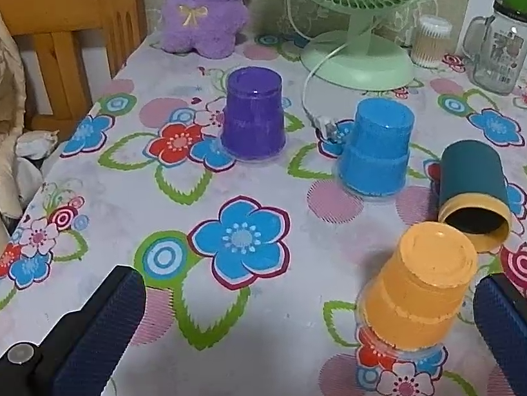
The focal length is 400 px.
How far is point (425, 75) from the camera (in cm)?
59.5
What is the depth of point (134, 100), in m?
0.469
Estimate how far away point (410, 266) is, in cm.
22.1
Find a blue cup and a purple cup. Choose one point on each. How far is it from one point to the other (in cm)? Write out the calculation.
Blue cup: pixel (375, 155), depth: about 34.9 cm
Purple cup: pixel (254, 115), depth: about 37.0 cm
Difference across the image: about 11.7 cm
Depth difference = 37.0 - 34.9 = 2.1 cm
Total distance = sqrt(difference across the image^2 + depth difference^2) = sqrt(11.7^2 + 2.1^2) = 11.9 cm
